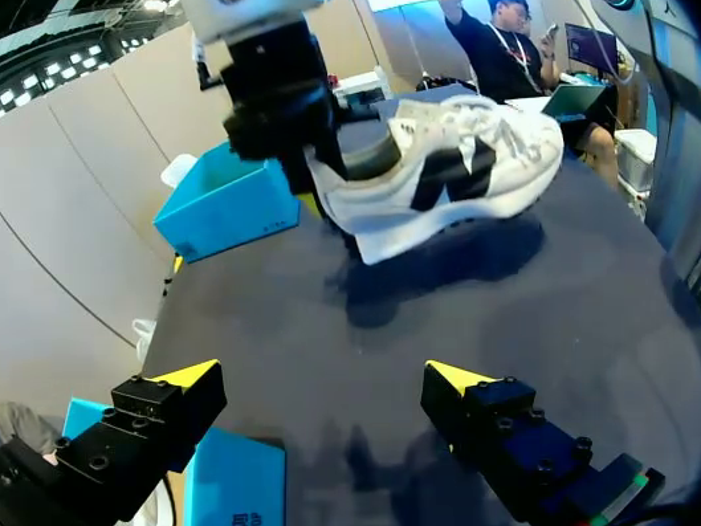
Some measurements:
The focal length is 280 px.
Check whether the spot at pixel (513, 127) lies at a greater depth than the spot at pixel (90, 335).
A) No B) Yes

A

Estimate the distance between the camera and the spot at pixel (200, 341).
A) 418 mm B) 194 mm C) 902 mm D) 90 mm

A

The spot at pixel (200, 341) is how far from the spot at pixel (308, 343)?
A) 394 mm B) 110 mm C) 208 mm D) 745 mm

C

2000 mm: is the spot at pixel (377, 122) farther than that from the camera?
A) Yes B) No

B

How far is it from the spot at pixel (90, 335) over to the spot at pixel (210, 309)?
A) 277 mm B) 767 mm C) 461 mm D) 1276 mm

D

Which is closer to where the photo was taken from, the spot at pixel (210, 309) or the spot at pixel (308, 343)?
A) the spot at pixel (308, 343) B) the spot at pixel (210, 309)

A

how far apart the spot at pixel (445, 467) and the spot at pixel (513, 127)
A) 337 mm B) 217 mm

A

What's the depth of the spot at pixel (445, 467) in this frame?
A) 51 mm B) 104 mm C) 211 mm D) 429 mm

C

